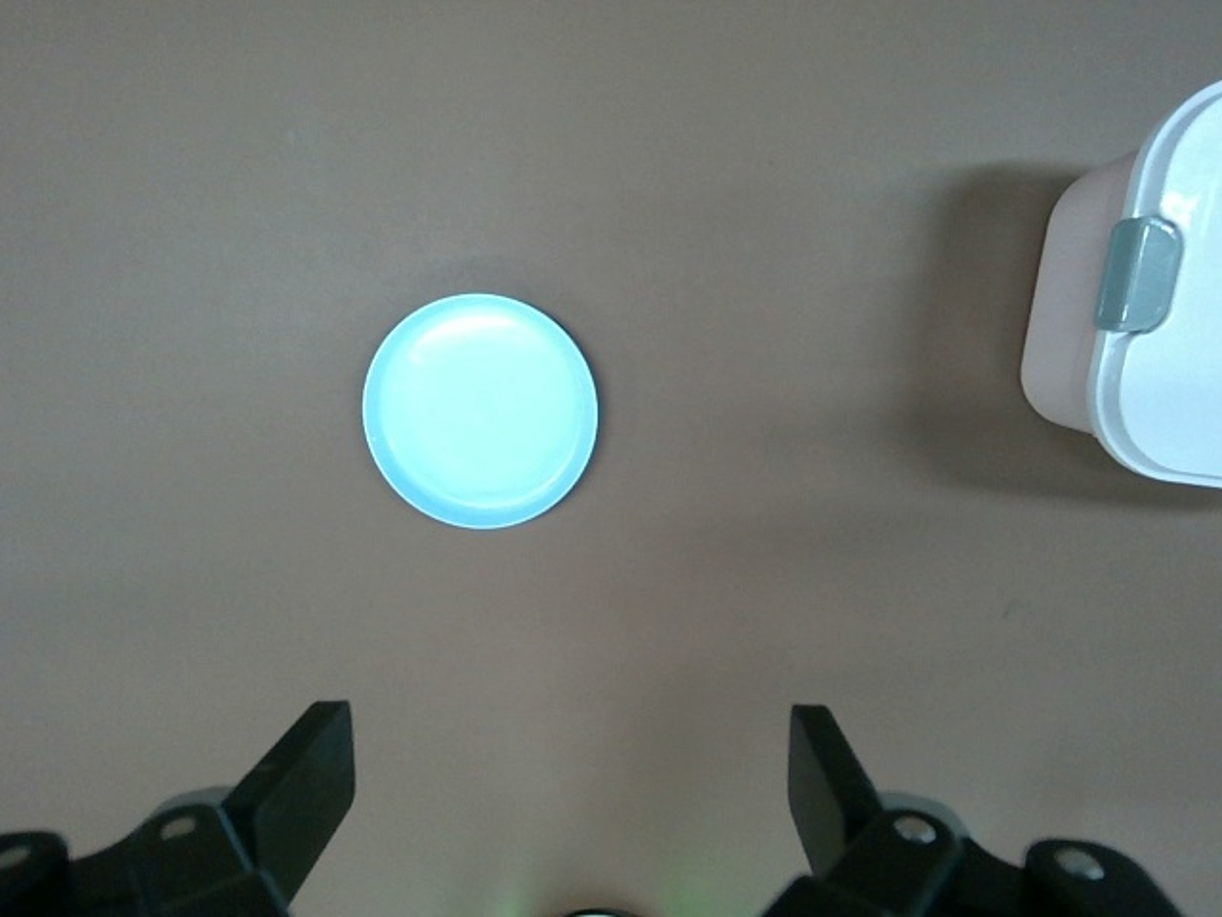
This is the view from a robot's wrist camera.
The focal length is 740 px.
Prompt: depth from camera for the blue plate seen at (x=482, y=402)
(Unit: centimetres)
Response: Its depth is about 59.6 cm.

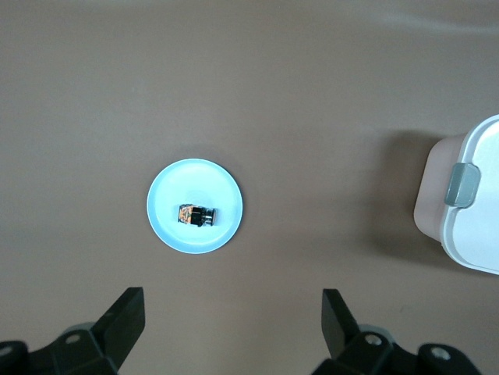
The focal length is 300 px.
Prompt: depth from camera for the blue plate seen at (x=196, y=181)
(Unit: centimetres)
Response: Its depth is about 59.4 cm.

